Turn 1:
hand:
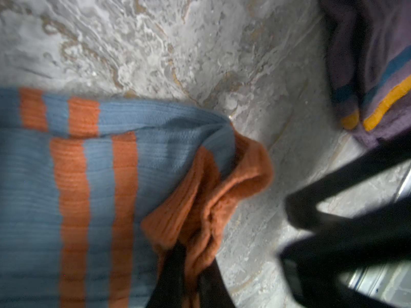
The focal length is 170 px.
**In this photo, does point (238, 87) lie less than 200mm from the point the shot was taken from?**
yes

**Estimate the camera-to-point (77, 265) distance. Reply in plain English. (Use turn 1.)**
Approximately 75mm.

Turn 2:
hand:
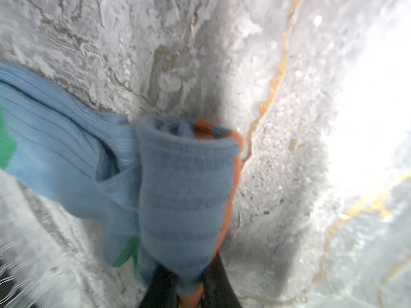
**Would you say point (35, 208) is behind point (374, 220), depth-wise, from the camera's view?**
yes

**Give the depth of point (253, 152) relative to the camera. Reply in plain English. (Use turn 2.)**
67mm.

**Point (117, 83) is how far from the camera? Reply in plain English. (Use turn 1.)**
The camera is 66mm from point (117, 83).

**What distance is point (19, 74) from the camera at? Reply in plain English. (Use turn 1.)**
I'd say 54mm.

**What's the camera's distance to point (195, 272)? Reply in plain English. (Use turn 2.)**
It's 66mm away.

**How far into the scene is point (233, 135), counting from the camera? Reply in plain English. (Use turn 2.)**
About 62mm from the camera.

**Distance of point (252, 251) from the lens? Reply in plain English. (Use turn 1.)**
Somewhere near 126mm.

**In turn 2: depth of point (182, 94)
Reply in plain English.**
Approximately 67mm.

